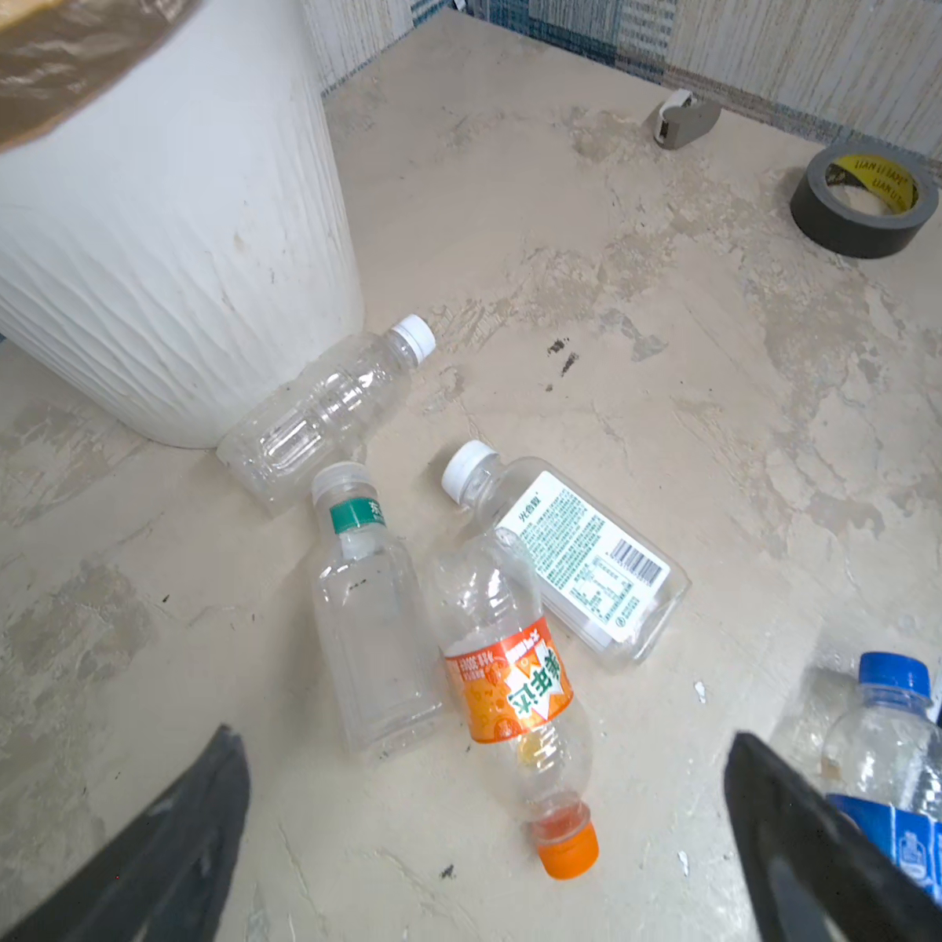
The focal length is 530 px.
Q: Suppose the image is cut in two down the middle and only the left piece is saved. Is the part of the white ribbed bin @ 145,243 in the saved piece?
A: Yes
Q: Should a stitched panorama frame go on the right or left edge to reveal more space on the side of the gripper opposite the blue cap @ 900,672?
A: Left
